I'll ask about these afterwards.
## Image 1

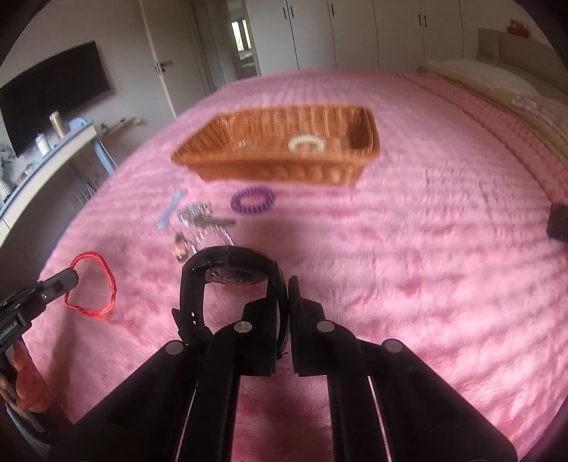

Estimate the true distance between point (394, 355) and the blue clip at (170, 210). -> Somewhere around 31.7cm.
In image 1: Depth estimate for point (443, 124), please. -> About 39.7cm from the camera.
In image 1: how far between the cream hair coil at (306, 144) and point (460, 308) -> Just about 29.5cm.
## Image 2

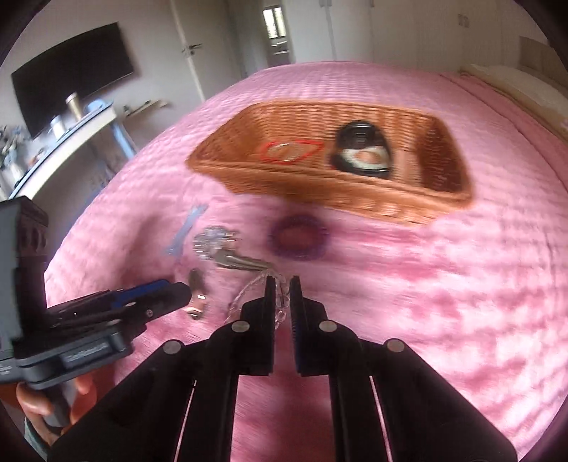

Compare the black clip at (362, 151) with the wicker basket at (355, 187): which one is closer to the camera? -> The wicker basket sits closer.
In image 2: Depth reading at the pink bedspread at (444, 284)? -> It's roughly 14.2cm from the lens.
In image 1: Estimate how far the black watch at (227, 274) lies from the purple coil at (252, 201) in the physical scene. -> That's roughly 17.2cm.
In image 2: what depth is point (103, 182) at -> Estimated at 114.0cm.
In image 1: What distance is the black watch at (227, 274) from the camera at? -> Depth: 11.3cm.
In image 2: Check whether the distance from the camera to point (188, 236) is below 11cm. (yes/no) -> No
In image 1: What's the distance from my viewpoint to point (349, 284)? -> Roughly 17.9cm from the viewpoint.
